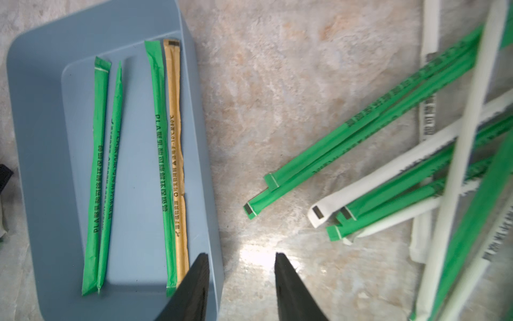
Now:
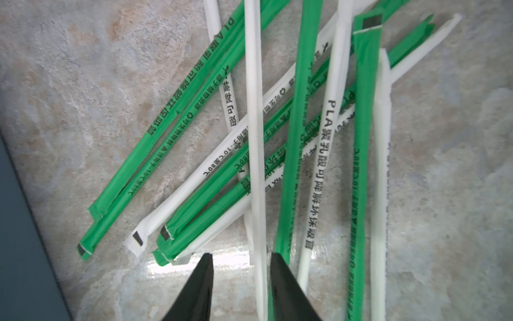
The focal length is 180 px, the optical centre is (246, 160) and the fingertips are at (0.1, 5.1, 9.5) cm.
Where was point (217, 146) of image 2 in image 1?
[411, 149]
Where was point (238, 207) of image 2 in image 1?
[425, 206]
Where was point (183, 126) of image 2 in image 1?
[384, 125]
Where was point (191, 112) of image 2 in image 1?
[396, 115]
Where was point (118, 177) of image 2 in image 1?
[304, 156]
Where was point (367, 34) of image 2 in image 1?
out of view
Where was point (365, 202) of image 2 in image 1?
out of view
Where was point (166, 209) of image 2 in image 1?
[352, 192]
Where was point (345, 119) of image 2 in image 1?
out of view
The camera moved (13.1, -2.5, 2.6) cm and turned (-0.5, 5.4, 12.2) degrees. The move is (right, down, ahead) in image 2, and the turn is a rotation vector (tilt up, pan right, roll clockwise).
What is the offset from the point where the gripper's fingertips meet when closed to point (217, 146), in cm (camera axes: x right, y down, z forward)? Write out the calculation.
In image 1: (411, 149)
Lens distortion: small
Corrected for the turn = (411, 149) rotated by (0.5, -5.4, -12.2) degrees = (377, 118)
Disparity in x = 377 - 217 = 160 px
Pixels from centre = 377 - 246 = 131 px
Depth = (focal length * move right - pixels from centre * move ahead) / disparity = (180 * 13.1 - 131 * 2.6) / 160 = (2358 - 340.6) / 160 = 2017.4 / 160 = 12.6 cm
Right of the camera = (x - centre x) * depth / focal length = (217 - 246) * 12.6 / 180 = -2.0 cm
Down from the camera = (y - centre y) * depth / focal length = (146 - 160) * 12.6 / 180 = -1.0 cm
From the fingertips = (right, down, depth) - fingertips = (-2.0, -1.0, 12.6) - (0.1, 5.1, 9.5) = (-2.1, -6.1, 3.1) cm
Would closing now pinch that exact spot? no
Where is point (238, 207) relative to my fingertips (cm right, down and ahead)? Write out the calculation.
In image 1: (425, 206)
Lens distortion: small
Corrected for the turn = (425, 206) rotated by (0.5, -5.4, -12.2) degrees = (399, 167)
Disparity in x = 399 - 238 = 161 px
Pixels from centre = 399 - 246 = 153 px
Depth = (focal length * move right - pixels from centre * move ahead) / disparity = (180 * 13.1 - 153 * 2.6) / 161 = (2358 - 397.8) / 161 = 1960.2 / 161 = 12.2 cm
Right of the camera ~ -0.5 cm
Down from the camera ~ 3.0 cm
From the fingertips = (right, down, depth) - fingertips = (-0.5, 3.0, 12.2) - (0.1, 5.1, 9.5) = (-0.6, -2.1, 2.7) cm
Would closing now pinch that exact spot? no
